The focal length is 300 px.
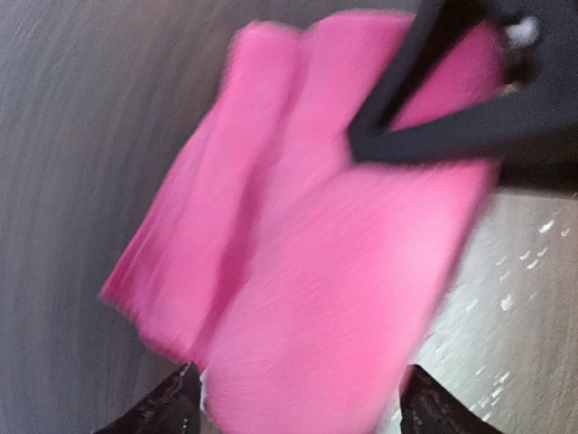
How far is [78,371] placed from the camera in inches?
4.90

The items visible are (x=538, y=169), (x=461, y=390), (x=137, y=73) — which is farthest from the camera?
(x=137, y=73)

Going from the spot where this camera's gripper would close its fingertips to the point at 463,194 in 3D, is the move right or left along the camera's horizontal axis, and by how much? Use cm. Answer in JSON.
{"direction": "right", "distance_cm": 4.0}

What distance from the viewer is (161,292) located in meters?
0.124

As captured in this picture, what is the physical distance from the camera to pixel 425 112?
73 mm

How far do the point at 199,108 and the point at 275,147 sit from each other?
0.048 metres

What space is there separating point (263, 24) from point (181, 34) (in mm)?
47

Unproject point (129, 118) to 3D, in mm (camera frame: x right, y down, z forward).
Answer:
(-87, -56, 136)

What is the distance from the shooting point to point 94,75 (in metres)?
0.140

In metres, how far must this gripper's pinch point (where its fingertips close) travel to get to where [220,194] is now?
0.079

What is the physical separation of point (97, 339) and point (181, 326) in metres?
0.054

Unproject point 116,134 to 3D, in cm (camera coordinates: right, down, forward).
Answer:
(-9.4, -4.8, 13.5)

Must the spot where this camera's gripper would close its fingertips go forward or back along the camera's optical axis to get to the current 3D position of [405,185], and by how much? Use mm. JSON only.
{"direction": "back", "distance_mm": 23}

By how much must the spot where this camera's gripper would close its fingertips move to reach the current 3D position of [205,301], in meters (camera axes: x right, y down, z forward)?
(-0.039, -0.022, 0.027)

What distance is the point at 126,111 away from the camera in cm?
13.6

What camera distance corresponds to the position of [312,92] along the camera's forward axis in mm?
114

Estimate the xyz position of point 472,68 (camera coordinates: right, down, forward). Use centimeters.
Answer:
(4.8, -4.3, 6.6)

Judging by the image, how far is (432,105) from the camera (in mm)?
72

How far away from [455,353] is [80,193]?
203 mm

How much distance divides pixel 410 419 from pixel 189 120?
0.504ft

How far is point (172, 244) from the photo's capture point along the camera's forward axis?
125 millimetres

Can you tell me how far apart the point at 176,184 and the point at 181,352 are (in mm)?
75

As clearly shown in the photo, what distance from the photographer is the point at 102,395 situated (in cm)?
12.3

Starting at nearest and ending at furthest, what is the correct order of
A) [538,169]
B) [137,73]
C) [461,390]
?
[538,169]
[461,390]
[137,73]

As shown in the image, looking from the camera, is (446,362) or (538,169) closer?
(538,169)

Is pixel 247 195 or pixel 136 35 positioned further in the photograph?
pixel 136 35

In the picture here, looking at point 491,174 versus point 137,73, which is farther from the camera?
point 137,73
